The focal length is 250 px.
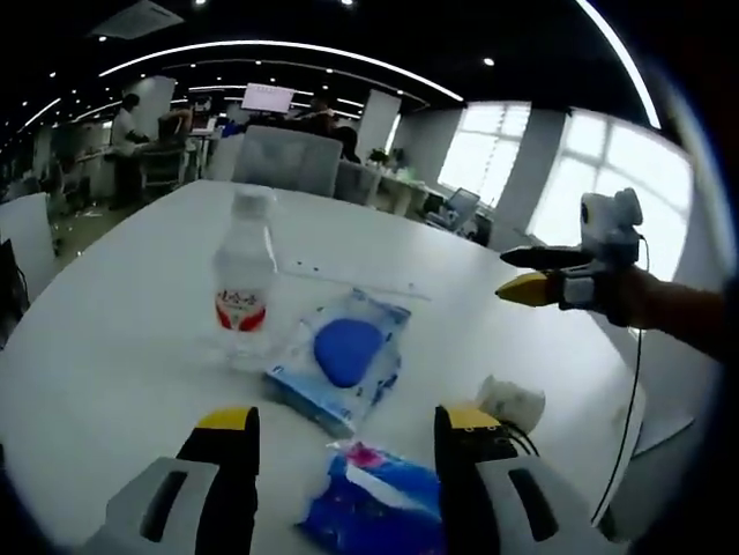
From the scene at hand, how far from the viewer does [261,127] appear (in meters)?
0.89

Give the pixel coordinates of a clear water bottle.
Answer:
(243, 283)

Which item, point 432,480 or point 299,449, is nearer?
point 432,480

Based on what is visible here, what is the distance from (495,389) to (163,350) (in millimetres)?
395

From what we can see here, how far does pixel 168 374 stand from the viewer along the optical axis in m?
0.19

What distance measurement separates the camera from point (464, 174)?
11.495 ft

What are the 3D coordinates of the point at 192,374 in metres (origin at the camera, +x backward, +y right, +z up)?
(-0.206, -0.175, -0.084)

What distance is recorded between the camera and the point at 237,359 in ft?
0.78

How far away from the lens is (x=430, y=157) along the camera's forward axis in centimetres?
433.1

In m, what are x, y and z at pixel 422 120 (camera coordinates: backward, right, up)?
(-4.581, 1.502, 4.076)

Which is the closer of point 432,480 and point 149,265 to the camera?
point 432,480

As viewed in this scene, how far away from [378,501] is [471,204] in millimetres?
2855

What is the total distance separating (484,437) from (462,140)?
482.9cm

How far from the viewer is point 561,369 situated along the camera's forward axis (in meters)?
0.36

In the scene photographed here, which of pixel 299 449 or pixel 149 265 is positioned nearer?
pixel 299 449

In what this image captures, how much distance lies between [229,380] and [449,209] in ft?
9.27

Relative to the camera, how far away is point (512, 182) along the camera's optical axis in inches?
99.71

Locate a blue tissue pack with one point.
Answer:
[375, 509]

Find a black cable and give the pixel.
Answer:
(528, 439)

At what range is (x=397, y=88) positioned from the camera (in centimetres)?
389.3

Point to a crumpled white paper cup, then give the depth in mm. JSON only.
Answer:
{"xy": [512, 401], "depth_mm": 235}

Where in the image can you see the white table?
(104, 347)
